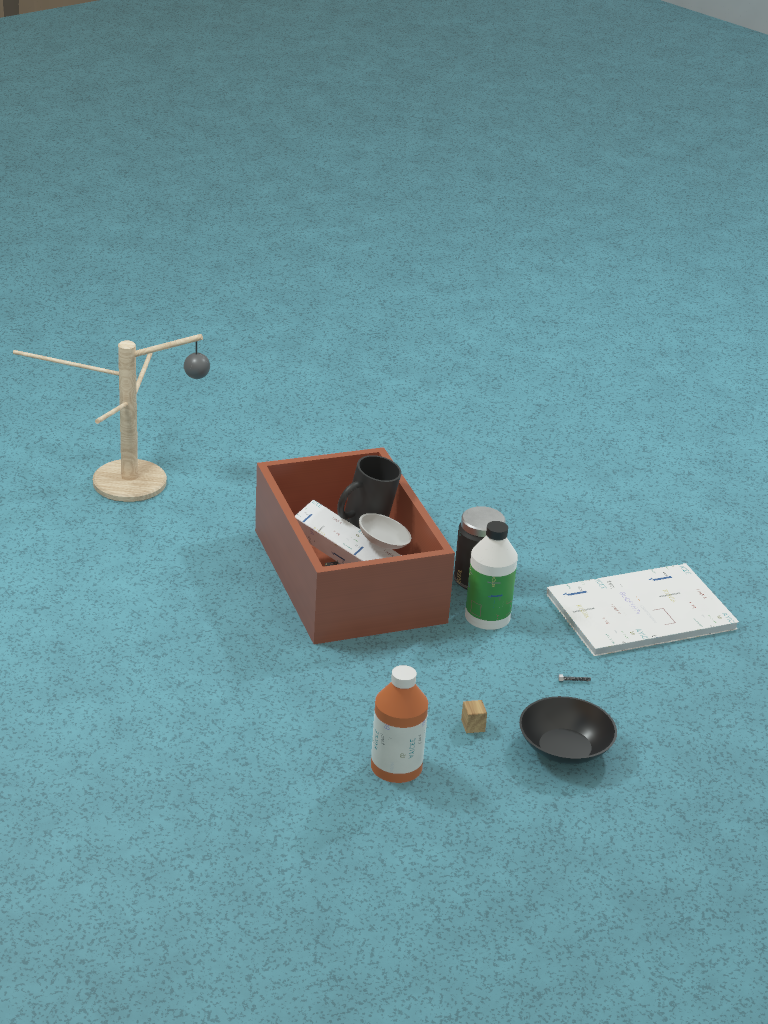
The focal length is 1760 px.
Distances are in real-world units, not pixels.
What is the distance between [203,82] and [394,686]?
2.655 meters

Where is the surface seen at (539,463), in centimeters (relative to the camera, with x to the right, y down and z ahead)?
(25.6, -8.0, 289.3)

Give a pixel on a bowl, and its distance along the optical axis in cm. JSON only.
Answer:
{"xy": [384, 531], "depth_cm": 252.8}

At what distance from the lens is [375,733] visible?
2179 millimetres

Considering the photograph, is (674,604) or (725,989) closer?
(725,989)

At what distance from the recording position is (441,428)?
297.4 centimetres

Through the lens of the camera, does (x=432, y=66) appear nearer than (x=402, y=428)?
No

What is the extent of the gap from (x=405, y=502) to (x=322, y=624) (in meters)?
0.253

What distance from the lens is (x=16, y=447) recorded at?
9.310 ft

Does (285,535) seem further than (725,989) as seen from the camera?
Yes

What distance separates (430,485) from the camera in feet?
9.229

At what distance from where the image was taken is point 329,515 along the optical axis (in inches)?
99.89

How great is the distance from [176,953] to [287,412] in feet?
4.087

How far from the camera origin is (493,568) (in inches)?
95.73

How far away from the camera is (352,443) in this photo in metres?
2.913

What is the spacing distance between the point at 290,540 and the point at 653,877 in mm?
719

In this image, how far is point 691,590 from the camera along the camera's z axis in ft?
8.454

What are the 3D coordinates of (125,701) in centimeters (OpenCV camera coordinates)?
(-33.9, 24.8, 230.1)
